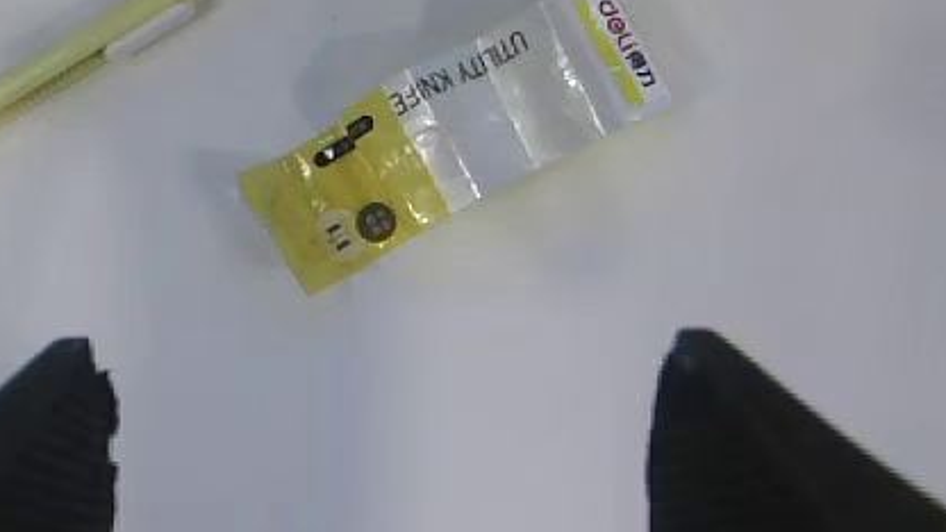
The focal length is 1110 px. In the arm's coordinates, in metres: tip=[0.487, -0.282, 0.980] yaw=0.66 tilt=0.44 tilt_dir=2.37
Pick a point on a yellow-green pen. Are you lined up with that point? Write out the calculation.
Yellow-green pen: at (160, 5)
Where the gripper would land: (404, 229)
Error right in the picture ≈ -0.067 m
Error up in the picture ≈ 0.062 m
Picture right, in the arm's axes = (cos(yaw), sin(yaw)) = (cos(0.66), sin(0.66)) = (0.790, 0.613)
Picture up, in the arm's axes = (-sin(yaw), cos(yaw)) = (-0.613, 0.790)
Move = error right × picture right + error up × picture up = -0.067 × (0.790, 0.613) + 0.062 × (-0.613, 0.790) = (-0.091, 0.008) m
New position = tip + move = (0.487, -0.282) + (-0.091, 0.008) = (0.396, -0.274) m
Distance to move = √((-0.091)² + 0.008²) = 0.091 m
Lined up (within 0.02 m)? 0.091 ≥ 0.02, so no
